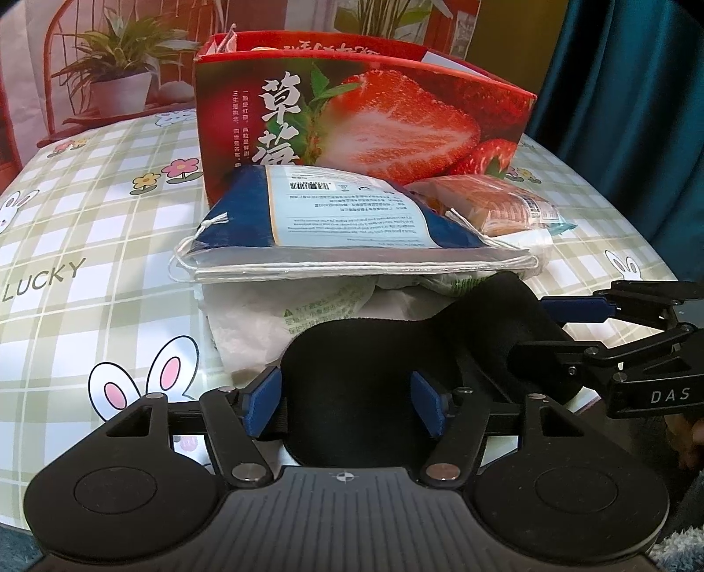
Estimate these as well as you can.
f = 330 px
Work out which of the spot at pixel x=535, y=443 and the spot at pixel x=149, y=214 is closer to the camera.
The spot at pixel x=535, y=443

Work out which of the spot at pixel x=108, y=144 and the spot at pixel x=546, y=156 is closer to the camera.
The spot at pixel x=108, y=144

Work out which of the spot at pixel x=361, y=47 and the spot at pixel x=185, y=333 is closer to the camera.
The spot at pixel x=185, y=333

camera to the spot at pixel x=110, y=394 distance pls
Roughly is fine.
About 6 in

In the actual world, the spot at pixel x=149, y=214 is how far from the spot at pixel x=546, y=156? Roughly is fine.
About 23 in

What is the distance between the spot at pixel x=108, y=144 and the spot at pixel x=185, y=333, measured point to point? Roughly is fine.
About 14 in

Measure how far the spot at pixel x=361, y=47 and the spot at pixel x=110, y=394 are from each other. Roughly is fine.
About 18 in

